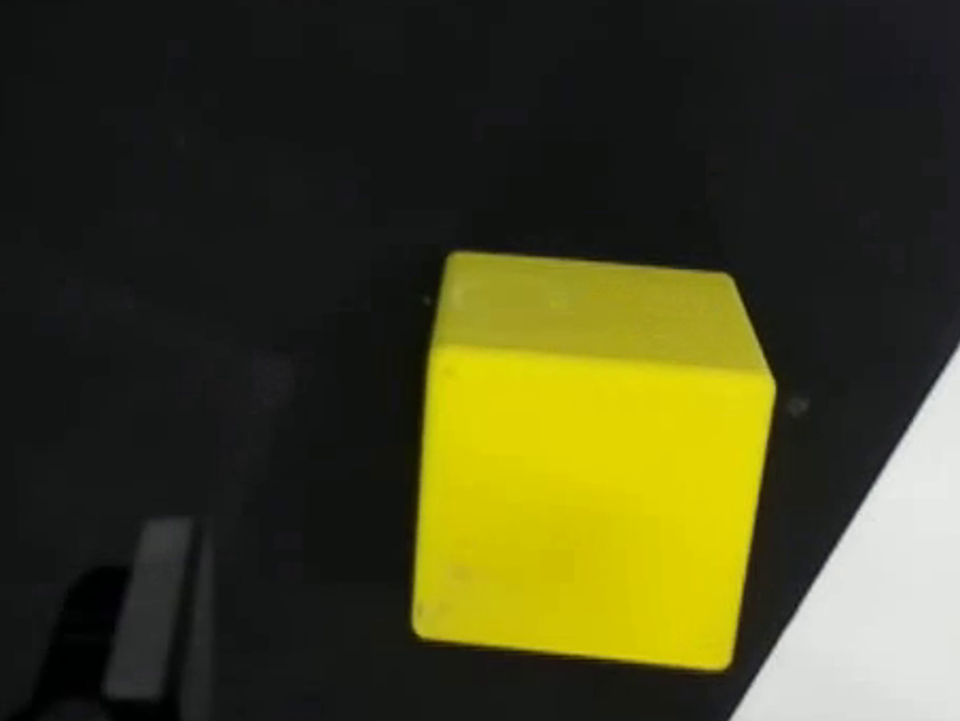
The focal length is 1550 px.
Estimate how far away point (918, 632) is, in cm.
30.2
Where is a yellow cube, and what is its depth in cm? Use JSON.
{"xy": [596, 403], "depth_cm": 22.0}
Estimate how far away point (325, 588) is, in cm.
31.2
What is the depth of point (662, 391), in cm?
21.8
